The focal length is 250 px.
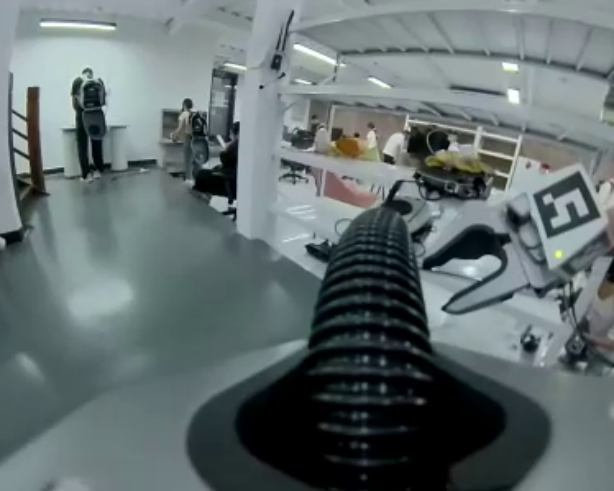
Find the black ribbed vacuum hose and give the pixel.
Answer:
(370, 291)

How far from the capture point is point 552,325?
0.701 meters

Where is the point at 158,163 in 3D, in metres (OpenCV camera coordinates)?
(-2.939, -1.501, 4.494)

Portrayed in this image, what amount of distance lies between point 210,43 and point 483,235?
6.018 metres

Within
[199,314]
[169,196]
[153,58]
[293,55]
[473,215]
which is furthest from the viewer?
[153,58]

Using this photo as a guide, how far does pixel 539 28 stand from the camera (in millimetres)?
513

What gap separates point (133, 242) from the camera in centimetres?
183.4

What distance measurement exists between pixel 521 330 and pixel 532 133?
1.348 meters

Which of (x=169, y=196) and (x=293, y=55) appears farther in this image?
(x=169, y=196)

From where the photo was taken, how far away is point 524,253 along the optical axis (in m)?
0.189

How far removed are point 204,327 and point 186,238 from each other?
100.3cm

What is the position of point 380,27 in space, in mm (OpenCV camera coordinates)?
(356, -1241, 1048)

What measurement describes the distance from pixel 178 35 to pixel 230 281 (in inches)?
195.25

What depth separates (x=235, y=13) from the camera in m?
3.110

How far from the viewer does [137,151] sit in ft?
13.480

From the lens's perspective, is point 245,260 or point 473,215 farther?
point 245,260

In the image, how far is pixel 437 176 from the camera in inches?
35.44

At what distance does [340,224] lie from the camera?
143.2 cm
